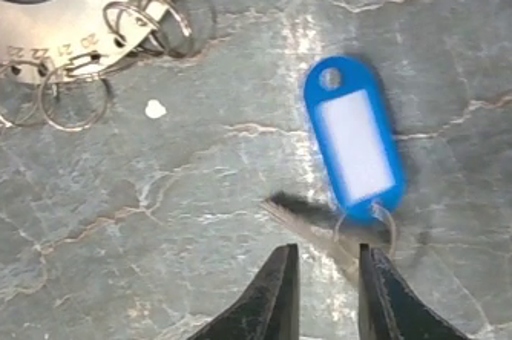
For my lab report, what is the width of the blue-tagged key?
=> 0.8 in
Estimate the actual length of the blue-tagged key.
=> 2.0 in
